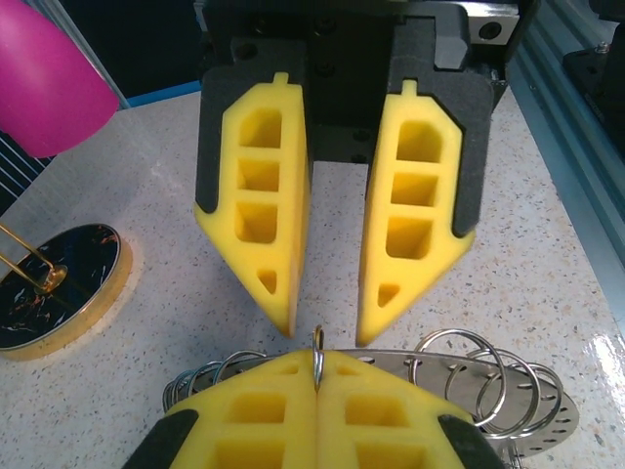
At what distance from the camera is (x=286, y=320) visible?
9.3 centimetres

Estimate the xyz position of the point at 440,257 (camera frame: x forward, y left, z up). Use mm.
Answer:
(90, -31, -6)

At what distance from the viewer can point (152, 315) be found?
33.8 cm

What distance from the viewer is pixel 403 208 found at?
0.091 meters

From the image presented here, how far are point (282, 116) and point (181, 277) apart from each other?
0.979 feet

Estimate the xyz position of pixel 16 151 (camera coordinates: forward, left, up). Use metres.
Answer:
(0.591, 0.465, 0.129)

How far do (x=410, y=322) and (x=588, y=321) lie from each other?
106mm

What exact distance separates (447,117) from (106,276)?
36.0 cm

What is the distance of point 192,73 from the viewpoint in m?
0.714

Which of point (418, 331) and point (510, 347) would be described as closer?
point (510, 347)

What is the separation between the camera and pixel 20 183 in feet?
1.938

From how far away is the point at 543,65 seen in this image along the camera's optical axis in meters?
0.421

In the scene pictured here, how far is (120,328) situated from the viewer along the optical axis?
0.338m

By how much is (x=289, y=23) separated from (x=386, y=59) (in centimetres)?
2.9

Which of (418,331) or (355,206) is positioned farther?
(355,206)

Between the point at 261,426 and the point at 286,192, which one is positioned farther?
the point at 286,192

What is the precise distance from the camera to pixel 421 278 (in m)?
0.091
